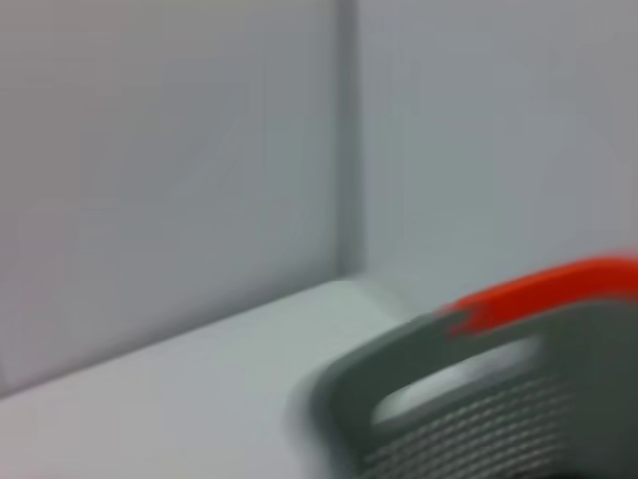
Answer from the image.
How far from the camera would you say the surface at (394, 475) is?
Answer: The estimated depth of the surface at (394, 475) from the camera is 485 mm.
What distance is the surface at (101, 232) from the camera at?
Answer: The estimated depth of the surface at (101, 232) from the camera is 726 mm.
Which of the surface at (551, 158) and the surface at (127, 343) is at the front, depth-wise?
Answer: Of the surface at (551, 158) and the surface at (127, 343), nearest the camera position is the surface at (551, 158).
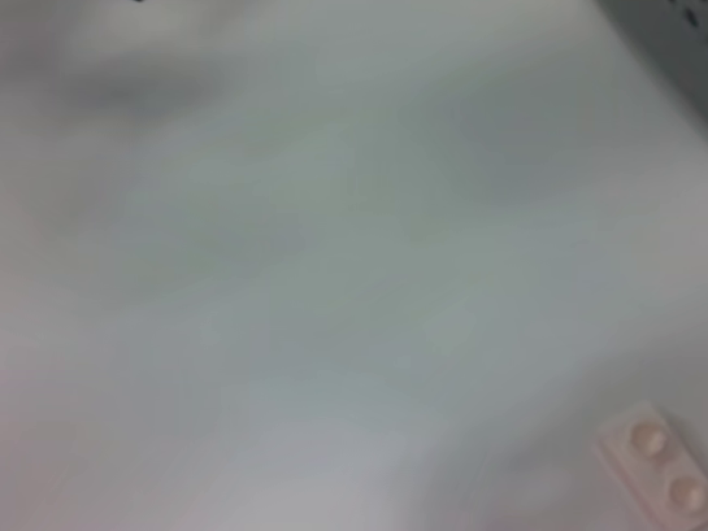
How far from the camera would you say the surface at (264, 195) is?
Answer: The estimated depth of the surface at (264, 195) from the camera is 261 mm.
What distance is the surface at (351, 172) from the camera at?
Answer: The estimated depth of the surface at (351, 172) from the camera is 260 mm.
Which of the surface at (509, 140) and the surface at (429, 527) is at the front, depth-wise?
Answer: Of the surface at (509, 140) and the surface at (429, 527), nearest the camera position is the surface at (429, 527).
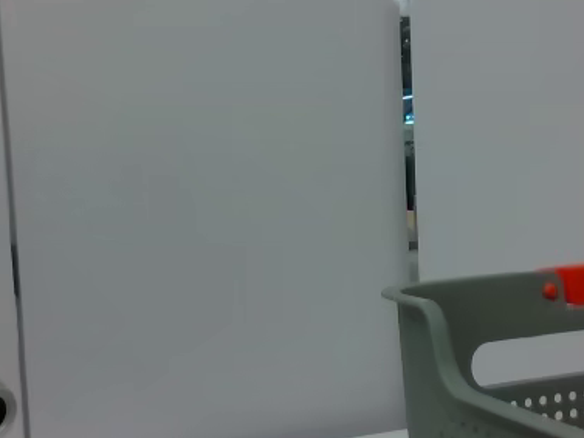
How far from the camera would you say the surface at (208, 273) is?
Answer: The estimated depth of the surface at (208, 273) from the camera is 860 mm.
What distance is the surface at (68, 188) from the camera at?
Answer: The estimated depth of the surface at (68, 188) from the camera is 809 mm.
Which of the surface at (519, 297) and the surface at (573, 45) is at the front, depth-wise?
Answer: Of the surface at (519, 297) and the surface at (573, 45), nearest the camera position is the surface at (519, 297).
